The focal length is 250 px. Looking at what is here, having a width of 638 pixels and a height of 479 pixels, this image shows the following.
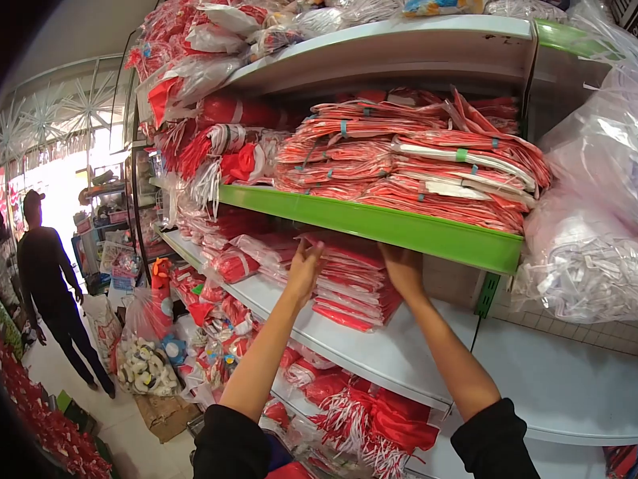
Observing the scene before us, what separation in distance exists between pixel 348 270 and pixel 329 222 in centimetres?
20.4

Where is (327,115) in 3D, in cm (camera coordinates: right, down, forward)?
(1.0, -20.7, 37.6)

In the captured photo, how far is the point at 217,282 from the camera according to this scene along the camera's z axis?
67.2cm

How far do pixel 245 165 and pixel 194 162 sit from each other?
13.0 cm

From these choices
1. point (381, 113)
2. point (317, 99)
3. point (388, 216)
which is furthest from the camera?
point (317, 99)

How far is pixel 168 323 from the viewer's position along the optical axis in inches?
53.12

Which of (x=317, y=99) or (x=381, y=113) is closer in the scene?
(x=381, y=113)

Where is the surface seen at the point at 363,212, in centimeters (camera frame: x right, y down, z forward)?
(5.9, -3.6, 32.5)

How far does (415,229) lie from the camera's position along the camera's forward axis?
0.926ft

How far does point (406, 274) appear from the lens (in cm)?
37.7

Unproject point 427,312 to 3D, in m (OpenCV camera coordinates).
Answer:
(0.162, 0.112, 0.336)

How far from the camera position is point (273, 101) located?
0.644 metres

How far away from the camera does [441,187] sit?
297 mm

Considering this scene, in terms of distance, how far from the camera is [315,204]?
0.380 m

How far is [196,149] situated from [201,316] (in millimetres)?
868

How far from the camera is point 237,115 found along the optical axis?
22.32 inches

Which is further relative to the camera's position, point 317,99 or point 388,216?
point 317,99

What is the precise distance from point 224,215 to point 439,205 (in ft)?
2.343

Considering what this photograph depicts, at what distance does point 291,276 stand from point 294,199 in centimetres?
13.9

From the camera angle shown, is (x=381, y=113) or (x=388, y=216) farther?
(x=381, y=113)

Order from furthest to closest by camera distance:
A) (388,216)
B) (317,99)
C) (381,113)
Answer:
(317,99) > (381,113) > (388,216)

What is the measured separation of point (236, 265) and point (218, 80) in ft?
1.674

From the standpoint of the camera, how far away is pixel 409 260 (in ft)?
1.324
